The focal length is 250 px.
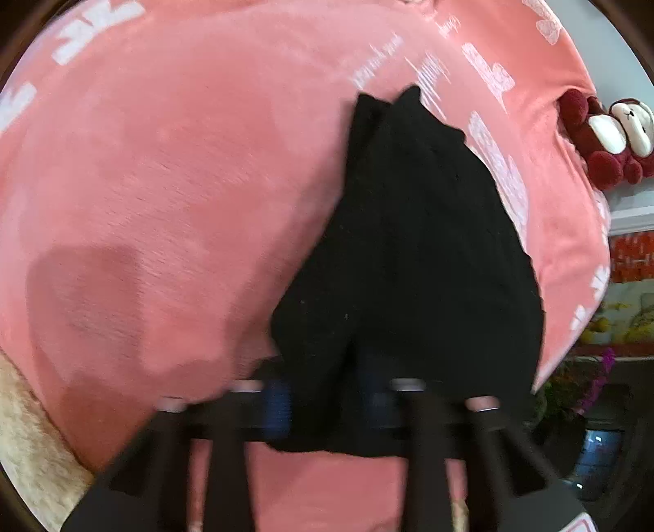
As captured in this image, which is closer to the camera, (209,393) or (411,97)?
(209,393)

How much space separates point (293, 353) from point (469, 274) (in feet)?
0.505

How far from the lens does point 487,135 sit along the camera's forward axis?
0.268 m

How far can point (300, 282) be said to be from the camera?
0.121 metres

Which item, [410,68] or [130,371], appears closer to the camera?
[130,371]

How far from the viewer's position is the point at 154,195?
101 mm

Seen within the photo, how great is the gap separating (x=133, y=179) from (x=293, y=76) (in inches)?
4.96

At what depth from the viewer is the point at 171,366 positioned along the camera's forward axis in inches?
3.90

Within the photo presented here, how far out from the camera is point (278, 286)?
124 millimetres

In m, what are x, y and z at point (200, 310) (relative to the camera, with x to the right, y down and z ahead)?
(-0.061, 0.017, 0.108)

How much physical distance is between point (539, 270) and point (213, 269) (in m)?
0.612

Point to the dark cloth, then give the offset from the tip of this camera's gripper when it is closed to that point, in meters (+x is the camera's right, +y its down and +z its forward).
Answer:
[408,254], offset (0.049, -0.047, 0.019)

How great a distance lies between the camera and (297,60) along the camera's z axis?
14.2 cm

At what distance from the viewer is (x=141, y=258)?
97 mm

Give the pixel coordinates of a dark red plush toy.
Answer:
[604, 138]

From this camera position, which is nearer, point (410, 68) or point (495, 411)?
point (495, 411)

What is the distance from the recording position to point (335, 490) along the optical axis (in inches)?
5.43

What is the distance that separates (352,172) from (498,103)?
0.662 meters

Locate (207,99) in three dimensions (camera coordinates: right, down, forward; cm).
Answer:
(-7.5, -10.8, 11.5)
